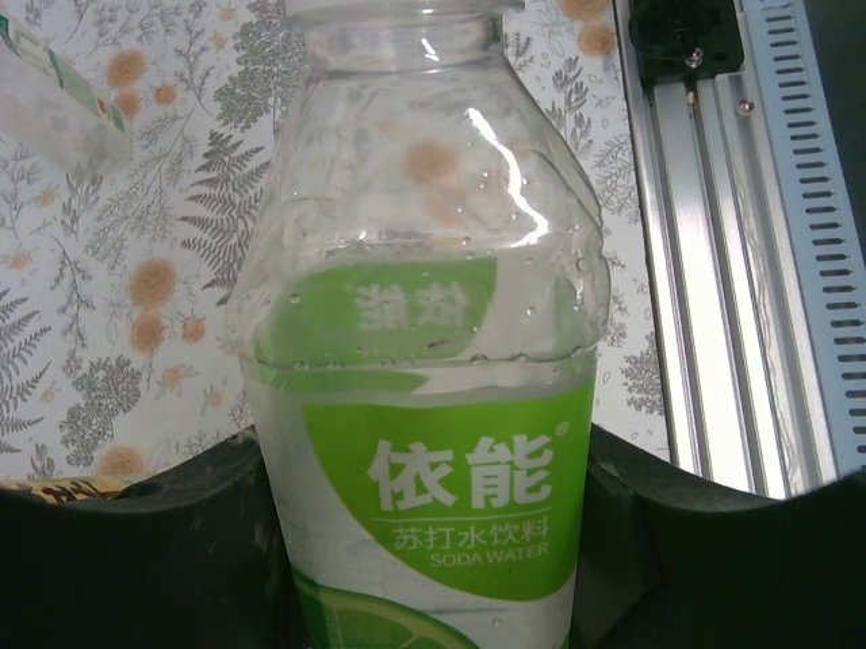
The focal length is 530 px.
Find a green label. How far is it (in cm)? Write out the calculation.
Pixel: (467, 490)
Edges: (348, 508), (582, 490)
Span in pixels = √((582 - 348)² + (508 - 490)²) = 235 px
Real span ≈ 3.6 cm
Depth = focal length × real span / span in pixels = 530 × 3.6 / 235 = 8.1 cm
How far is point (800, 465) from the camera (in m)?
0.31
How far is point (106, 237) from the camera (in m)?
0.43
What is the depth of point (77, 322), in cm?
41.8
